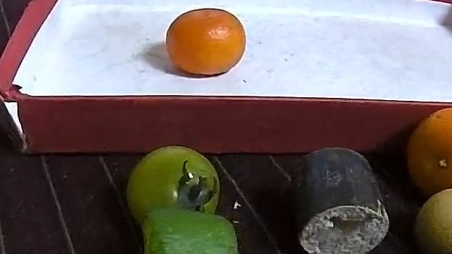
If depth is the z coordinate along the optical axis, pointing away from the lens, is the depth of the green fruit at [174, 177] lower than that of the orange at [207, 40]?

yes

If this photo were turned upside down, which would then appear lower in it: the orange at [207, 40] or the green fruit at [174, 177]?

the orange

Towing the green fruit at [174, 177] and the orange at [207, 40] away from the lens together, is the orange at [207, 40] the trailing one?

no

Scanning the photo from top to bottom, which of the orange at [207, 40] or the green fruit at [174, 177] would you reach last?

the green fruit

